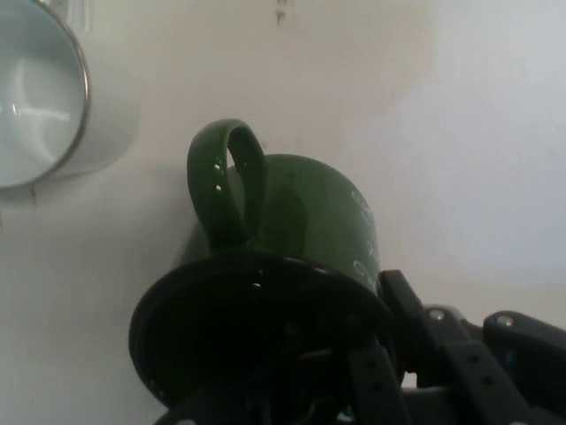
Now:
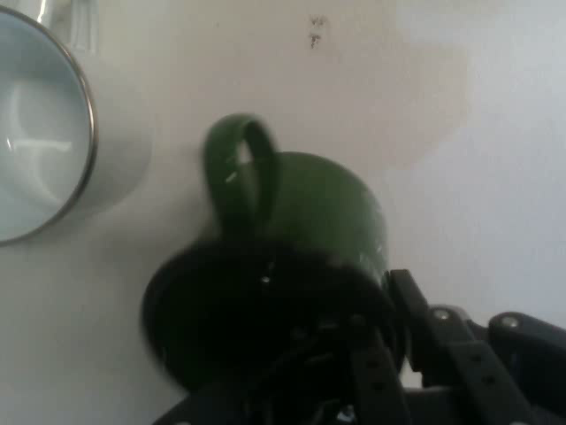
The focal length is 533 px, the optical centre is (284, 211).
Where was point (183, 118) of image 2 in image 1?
[167, 88]
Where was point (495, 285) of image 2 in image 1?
[440, 232]
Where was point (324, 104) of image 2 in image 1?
[290, 74]
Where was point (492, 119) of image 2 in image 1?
[435, 86]
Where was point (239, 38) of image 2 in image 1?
[214, 16]
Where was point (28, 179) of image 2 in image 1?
[32, 143]
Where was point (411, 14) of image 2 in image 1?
out of view
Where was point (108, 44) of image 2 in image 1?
[100, 23]
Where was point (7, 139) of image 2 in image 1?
[12, 105]
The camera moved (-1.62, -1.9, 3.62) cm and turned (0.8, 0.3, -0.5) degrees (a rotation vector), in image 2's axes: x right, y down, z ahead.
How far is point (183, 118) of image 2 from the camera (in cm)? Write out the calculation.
Same point in image 1: (167, 88)
Lens distortion: small
Without the rotation = (167, 88) rotated by (-0.8, -0.3, 0.5) degrees = (165, 95)
Disparity in y = 95 - 118 = -23 px
Pixels from centre = 95 - 211 = -116 px
Depth = (focal length * move down - pixels from centre * move ahead) / disparity = (533 * (-1.9) - (-116) * 3.62) / (-23) = (-1012.7 - (-419.92)) / (-23) = -592.78 / (-23) = 25.8 cm
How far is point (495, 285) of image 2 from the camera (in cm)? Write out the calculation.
Same point in image 1: (440, 232)
Lens distortion: small
Without the rotation = (440, 232) rotated by (-0.8, -0.3, 0.5) degrees = (437, 241)
Disparity in x = 437 - 495 = -58 px
Pixels from centre = 437 - 284 = 153 px
Depth = (focal length * move right - pixels from centre * move ahead) / disparity = (533 * (-1.62) - 153 * 3.62) / (-58) = (-863.46 - 553.86) / (-58) = -1417.32 / (-58) = 24.4 cm
